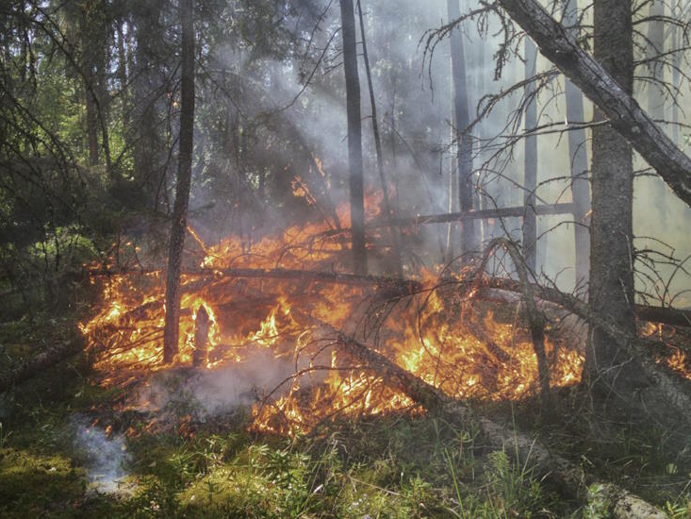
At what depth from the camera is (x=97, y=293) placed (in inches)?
377

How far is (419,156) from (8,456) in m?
20.8

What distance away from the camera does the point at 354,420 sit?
5695mm

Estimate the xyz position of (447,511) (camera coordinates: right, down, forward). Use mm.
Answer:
(885, 2193, 4097)

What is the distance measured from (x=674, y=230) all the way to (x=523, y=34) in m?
27.1

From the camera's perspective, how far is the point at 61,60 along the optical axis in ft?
39.1

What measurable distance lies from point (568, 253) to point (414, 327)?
27038mm

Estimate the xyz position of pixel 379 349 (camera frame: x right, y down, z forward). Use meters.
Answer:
(0.56, 1.48, 7.78)

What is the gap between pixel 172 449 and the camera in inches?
216

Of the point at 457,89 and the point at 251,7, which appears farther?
the point at 457,89

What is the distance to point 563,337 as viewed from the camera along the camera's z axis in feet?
22.6

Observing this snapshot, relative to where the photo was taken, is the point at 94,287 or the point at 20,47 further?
the point at 94,287

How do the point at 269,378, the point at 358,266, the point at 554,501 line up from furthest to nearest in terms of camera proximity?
the point at 358,266
the point at 269,378
the point at 554,501

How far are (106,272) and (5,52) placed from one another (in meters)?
4.84

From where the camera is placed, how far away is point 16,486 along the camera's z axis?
4.77m

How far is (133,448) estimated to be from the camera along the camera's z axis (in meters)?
5.67

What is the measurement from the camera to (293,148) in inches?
618

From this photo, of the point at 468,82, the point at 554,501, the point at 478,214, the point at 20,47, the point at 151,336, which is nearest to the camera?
the point at 554,501

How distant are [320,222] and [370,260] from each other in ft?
11.1

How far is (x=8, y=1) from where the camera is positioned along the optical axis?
4496mm

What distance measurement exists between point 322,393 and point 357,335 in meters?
1.99

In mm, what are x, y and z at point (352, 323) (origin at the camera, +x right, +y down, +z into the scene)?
(123, 1190, 8820)

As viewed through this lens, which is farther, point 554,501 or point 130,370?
point 130,370
